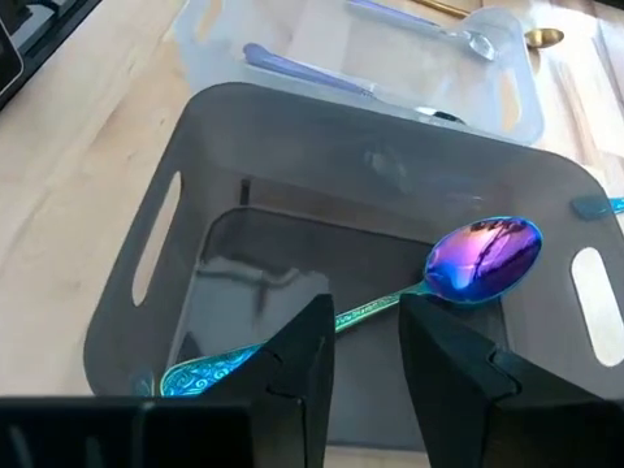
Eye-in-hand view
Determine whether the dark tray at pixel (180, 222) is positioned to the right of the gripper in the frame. Nope
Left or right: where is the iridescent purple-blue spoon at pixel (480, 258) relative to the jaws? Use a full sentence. The iridescent purple-blue spoon at pixel (480, 258) is positioned to the gripper's right.
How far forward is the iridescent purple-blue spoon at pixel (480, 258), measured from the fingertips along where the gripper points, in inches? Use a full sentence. The along-axis distance from the fingertips to the iridescent purple-blue spoon at pixel (480, 258) works out to 4.0 in.
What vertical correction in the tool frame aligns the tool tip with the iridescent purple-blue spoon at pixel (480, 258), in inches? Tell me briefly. You'd move 1.2 in down.
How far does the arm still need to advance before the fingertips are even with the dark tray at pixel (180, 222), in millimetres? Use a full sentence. Looking down the gripper's axis, the fingertips are behind the dark tray at pixel (180, 222) by 80 mm.
